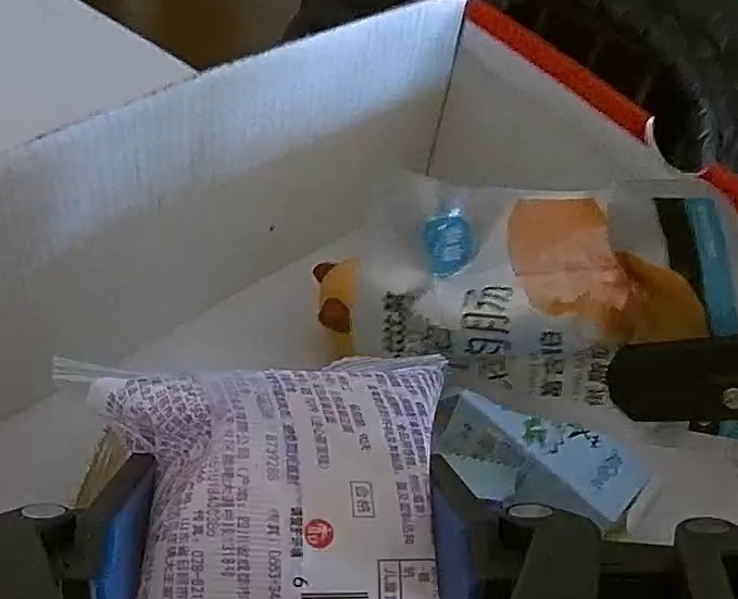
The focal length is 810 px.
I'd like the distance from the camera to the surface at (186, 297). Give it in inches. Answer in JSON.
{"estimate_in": 12.1}
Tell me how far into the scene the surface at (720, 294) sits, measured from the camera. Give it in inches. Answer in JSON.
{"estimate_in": 6.8}
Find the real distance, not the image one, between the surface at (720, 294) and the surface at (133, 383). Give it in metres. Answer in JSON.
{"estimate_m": 0.126}
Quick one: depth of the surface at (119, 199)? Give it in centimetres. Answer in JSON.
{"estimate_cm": 24.9}
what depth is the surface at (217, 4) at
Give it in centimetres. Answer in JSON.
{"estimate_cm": 195.2}
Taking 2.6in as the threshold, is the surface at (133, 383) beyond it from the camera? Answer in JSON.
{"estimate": true}
